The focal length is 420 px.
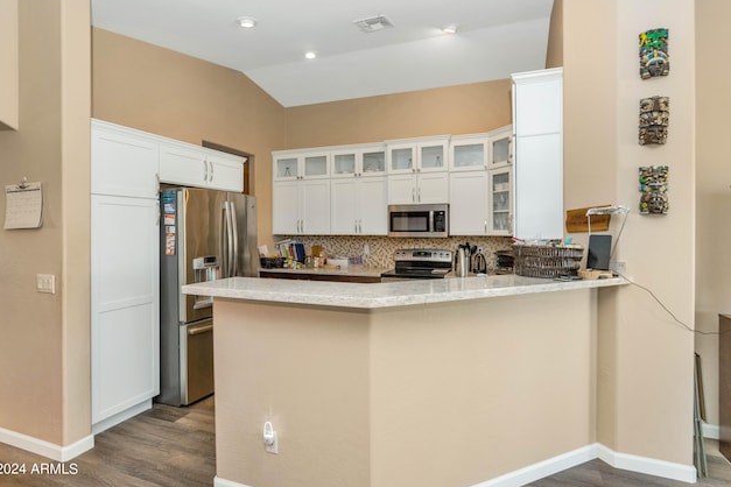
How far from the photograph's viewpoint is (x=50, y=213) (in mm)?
2645

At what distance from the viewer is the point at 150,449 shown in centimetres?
273

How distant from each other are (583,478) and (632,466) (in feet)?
1.11

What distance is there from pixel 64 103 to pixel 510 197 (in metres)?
3.73

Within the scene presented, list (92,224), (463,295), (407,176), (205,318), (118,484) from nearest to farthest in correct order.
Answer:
(463,295) < (118,484) < (92,224) < (205,318) < (407,176)

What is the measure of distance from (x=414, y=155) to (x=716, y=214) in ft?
9.26

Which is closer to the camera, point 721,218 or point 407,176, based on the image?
point 721,218

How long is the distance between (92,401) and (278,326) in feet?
5.69

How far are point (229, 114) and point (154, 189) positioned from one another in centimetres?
185

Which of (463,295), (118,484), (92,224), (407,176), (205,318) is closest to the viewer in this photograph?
(463,295)

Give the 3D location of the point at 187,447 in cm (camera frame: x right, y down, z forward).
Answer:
(-115, 131, 274)

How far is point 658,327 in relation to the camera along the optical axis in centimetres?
245

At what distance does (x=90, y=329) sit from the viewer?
111 inches

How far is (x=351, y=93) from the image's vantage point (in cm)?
535

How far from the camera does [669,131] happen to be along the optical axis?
7.91 ft

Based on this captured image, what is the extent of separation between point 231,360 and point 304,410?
47 cm

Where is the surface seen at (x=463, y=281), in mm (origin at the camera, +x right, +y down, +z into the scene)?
(514, 199, 2229)

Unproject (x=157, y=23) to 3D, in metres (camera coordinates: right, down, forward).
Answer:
(-1.75, -1.85, 3.59)

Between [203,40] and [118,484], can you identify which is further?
[203,40]

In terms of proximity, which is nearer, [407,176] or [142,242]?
[142,242]

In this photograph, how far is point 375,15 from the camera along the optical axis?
3590 mm

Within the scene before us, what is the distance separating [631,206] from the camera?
2483 millimetres

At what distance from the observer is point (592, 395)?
2.60 m
